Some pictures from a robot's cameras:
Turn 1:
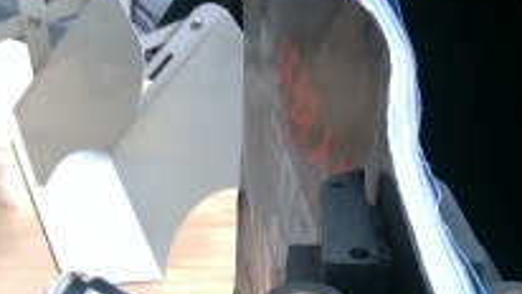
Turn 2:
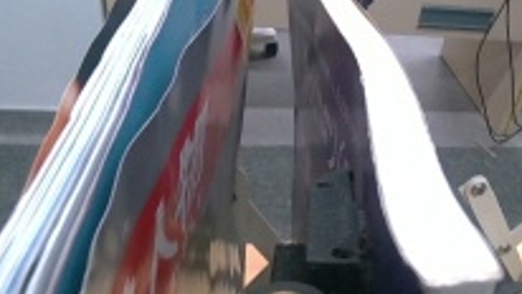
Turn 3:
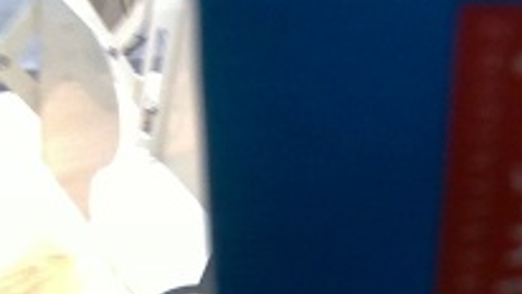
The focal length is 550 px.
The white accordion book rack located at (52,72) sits 13.6 inches from the camera.
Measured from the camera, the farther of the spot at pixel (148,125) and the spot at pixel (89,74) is the spot at pixel (148,125).
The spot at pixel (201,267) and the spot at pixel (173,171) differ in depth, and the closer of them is the spot at pixel (201,267).
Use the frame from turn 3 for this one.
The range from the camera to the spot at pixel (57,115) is 14.1 inches.
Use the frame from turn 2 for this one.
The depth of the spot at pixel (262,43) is 81.5 inches.
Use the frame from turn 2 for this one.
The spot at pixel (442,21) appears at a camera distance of 59.8 inches.
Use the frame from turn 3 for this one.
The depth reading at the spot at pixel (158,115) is 17.2 inches.
